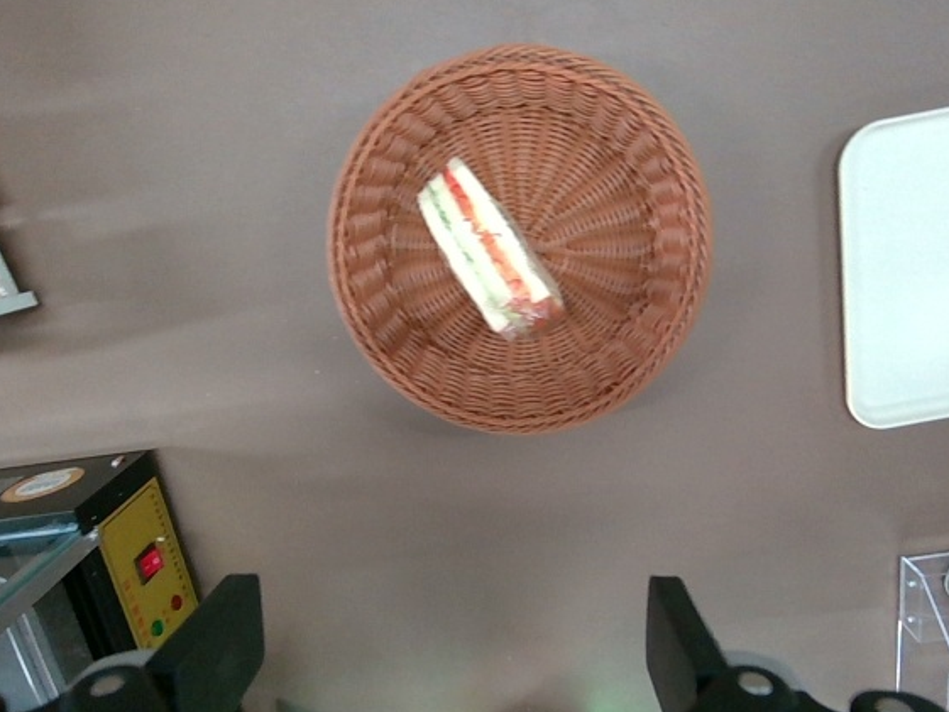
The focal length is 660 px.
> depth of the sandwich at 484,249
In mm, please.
~463 mm
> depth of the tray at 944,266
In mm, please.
~555 mm
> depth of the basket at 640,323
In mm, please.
~547 mm
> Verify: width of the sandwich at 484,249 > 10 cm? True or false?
False
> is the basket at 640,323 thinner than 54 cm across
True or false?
True
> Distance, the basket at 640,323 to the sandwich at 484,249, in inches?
~6.2 in
